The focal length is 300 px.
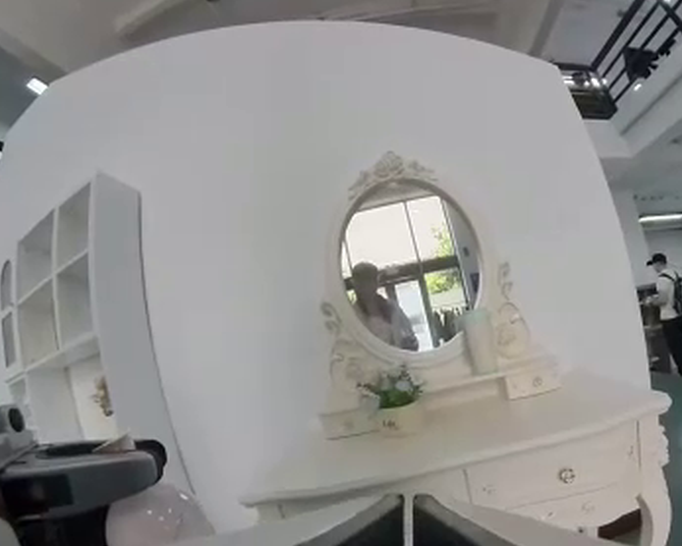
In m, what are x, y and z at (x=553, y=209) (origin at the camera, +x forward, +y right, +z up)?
(0.882, 0.705, 0.261)

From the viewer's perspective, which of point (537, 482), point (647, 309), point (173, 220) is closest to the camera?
point (537, 482)

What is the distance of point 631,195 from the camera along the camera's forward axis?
3.06 m

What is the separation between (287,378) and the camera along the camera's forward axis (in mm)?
963

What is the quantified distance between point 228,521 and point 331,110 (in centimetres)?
163.0

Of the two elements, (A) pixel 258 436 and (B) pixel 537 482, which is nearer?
(B) pixel 537 482

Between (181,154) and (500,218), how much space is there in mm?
1304

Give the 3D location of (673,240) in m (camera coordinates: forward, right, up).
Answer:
(2.892, 4.834, 0.901)

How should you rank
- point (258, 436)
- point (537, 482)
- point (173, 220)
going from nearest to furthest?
1. point (537, 482)
2. point (258, 436)
3. point (173, 220)

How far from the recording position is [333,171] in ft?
3.50

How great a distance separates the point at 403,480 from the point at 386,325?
1.705 feet

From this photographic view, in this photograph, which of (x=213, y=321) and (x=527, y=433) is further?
(x=213, y=321)

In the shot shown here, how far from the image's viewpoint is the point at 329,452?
674 millimetres

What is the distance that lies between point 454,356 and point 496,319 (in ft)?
0.58

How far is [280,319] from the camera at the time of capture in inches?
39.77

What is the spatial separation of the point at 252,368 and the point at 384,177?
0.78 meters

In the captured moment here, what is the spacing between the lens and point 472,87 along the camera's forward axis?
3.420 feet

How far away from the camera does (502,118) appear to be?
3.248 ft

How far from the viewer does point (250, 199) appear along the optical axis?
1.14 meters

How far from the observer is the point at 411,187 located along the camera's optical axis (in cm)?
100.0

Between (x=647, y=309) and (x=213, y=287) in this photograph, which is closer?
(x=213, y=287)

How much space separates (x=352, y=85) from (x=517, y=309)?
1027mm

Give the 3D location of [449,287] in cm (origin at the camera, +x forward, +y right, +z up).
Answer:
(91.2, 34.0, -3.8)
